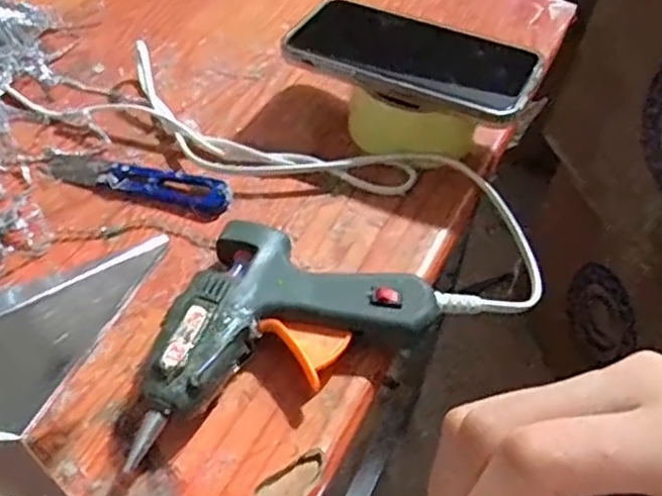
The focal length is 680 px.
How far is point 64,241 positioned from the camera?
0.372m

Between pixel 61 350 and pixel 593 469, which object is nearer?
pixel 593 469

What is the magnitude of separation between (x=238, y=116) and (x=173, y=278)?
0.460 ft

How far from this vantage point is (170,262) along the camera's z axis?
0.365 metres

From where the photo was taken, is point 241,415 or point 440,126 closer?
point 241,415

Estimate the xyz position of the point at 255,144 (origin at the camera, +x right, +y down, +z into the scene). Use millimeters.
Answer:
(-48, -65, 431)

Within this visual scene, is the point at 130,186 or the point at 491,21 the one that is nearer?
the point at 130,186

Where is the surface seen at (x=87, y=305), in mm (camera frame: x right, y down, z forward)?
(-90, 21, 253)

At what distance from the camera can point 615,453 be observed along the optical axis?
149 millimetres

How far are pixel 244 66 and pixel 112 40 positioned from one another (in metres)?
0.098

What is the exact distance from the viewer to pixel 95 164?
0.411 meters

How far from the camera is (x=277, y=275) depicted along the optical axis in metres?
0.332

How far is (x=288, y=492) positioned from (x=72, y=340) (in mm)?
109

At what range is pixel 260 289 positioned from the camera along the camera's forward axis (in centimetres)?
32.5

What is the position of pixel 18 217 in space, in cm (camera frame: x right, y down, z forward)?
(-17.3, -1.7, 37.6)

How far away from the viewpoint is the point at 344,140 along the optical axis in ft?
1.446

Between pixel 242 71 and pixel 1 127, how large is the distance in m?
0.168

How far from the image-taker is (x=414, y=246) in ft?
1.262

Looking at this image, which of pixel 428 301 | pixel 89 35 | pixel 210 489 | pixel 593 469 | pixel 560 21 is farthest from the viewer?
pixel 560 21

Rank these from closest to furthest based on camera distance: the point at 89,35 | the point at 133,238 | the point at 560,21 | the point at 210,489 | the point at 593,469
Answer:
the point at 593,469
the point at 210,489
the point at 133,238
the point at 89,35
the point at 560,21

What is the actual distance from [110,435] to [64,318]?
0.075 metres

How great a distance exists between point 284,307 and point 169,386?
6.6 cm

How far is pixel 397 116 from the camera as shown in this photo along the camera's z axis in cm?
41.3
